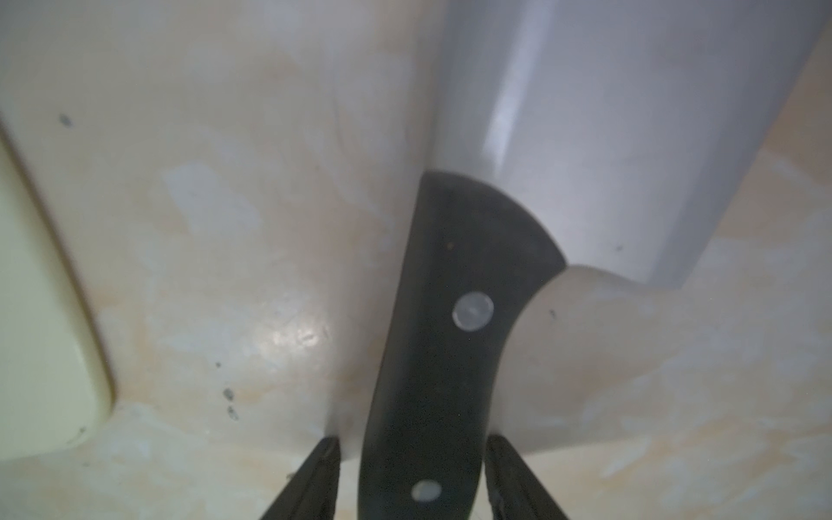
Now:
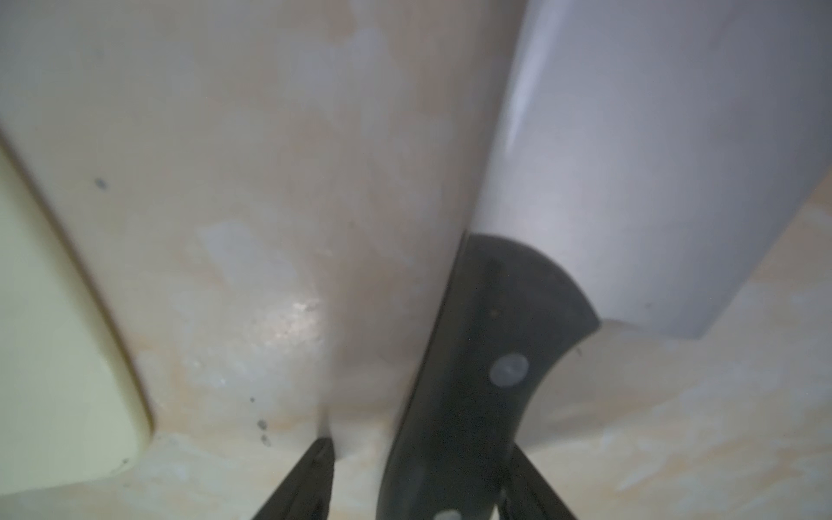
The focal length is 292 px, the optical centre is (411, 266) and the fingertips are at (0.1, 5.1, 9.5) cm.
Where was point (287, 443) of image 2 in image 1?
[255, 416]
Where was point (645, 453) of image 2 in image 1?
[628, 435]
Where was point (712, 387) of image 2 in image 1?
[695, 356]
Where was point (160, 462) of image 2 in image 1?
[122, 437]
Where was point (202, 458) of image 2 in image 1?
[166, 433]
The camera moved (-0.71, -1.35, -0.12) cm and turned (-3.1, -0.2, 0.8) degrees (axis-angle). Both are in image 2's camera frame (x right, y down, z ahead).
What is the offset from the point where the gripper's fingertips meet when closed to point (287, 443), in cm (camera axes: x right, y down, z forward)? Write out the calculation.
Match in image 1: (255, 416)
Lens distortion: small
With the camera's turn undone = (255, 416) rotated by (3.1, 0.2, -0.8) degrees = (262, 398)
Shift in y = 398 - 443 = -45 px
Pixels from centre = 398 - 266 = 132 px
Depth = (focal length * move down - pixels from centre * move ahead) / shift = (292 * (-1.35) - 132 * (-0.12)) / (-45) = (-394.2 - (-15.84)) / (-45) = -378.36 / (-45) = 8.4 cm
Right of the camera ≈ -3.6 cm
Down from the camera ≈ 4.7 cm
Offset = (right, down, depth) - fingertips = (-3.6, 4.7, 8.4) - (0.1, 5.1, 9.5) = (-3.7, -0.4, -1.1) cm
Between the fingers? maybe
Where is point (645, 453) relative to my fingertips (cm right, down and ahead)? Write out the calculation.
Match in image 1: (628, 435)
Lens distortion: small
With the camera's turn undone = (628, 435) rotated by (3.1, 0.2, -0.8) degrees = (625, 412)
Shift in y = 412 - 453 = -41 px
Pixels from centre = 412 - 266 = 146 px
Depth = (focal length * move down - pixels from centre * move ahead) / shift = (292 * (-1.35) - 146 * (-0.12)) / (-41) = (-394.2 - (-17.52)) / (-41) = -376.68 / (-41) = 9.2 cm
Right of the camera ≈ 7.4 cm
Down from the camera ≈ 5.5 cm
Offset = (right, down, depth) - fingertips = (7.4, 5.5, 9.2) - (0.1, 5.1, 9.5) = (7.3, 0.4, -0.3) cm
Between the fingers? no
